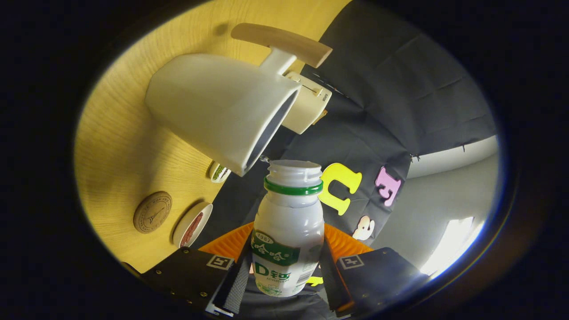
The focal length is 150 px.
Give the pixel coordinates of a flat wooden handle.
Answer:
(282, 42)

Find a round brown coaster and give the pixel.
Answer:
[152,212]

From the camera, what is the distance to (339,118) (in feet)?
2.901

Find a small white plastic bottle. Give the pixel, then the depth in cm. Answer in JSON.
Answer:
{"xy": [287, 231], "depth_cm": 8.4}

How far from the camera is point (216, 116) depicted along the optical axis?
6.8 centimetres

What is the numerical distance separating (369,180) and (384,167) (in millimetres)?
207

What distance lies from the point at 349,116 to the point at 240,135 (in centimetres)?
102.4

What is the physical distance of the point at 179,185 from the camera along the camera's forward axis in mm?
203

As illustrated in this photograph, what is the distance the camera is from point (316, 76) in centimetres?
83.0

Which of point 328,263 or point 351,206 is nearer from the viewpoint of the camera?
point 328,263

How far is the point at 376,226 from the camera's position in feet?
3.036

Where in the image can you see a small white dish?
(192, 225)

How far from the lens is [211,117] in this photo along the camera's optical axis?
0.068 meters

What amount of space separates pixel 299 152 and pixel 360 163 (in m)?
0.441

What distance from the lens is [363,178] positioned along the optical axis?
0.903 metres

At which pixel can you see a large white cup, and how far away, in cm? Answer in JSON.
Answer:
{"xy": [218, 107], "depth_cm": 6.7}

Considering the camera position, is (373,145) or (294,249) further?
(373,145)

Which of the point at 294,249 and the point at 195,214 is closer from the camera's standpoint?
the point at 294,249

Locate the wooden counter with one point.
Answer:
[119,146]

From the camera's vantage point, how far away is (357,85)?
0.754 meters

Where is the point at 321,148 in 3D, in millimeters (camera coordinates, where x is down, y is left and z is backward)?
(-118, -200, -835)

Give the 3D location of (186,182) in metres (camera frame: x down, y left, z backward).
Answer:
(0.035, 0.191, -0.227)

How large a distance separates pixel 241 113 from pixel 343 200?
3.012 ft
